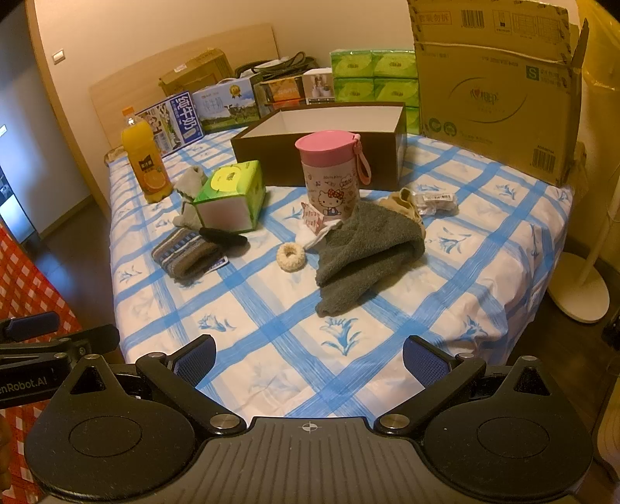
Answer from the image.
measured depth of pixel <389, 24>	98 centimeters
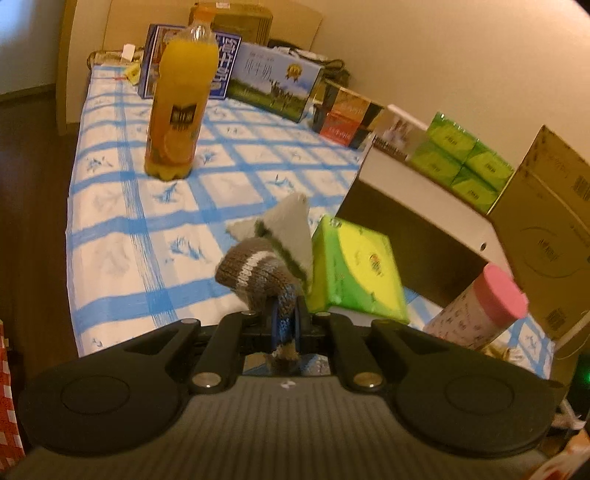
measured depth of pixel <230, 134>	61 centimeters
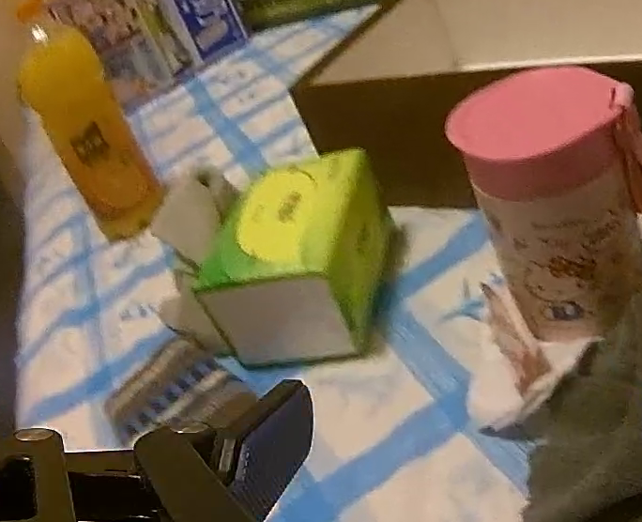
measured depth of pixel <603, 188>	33 centimeters
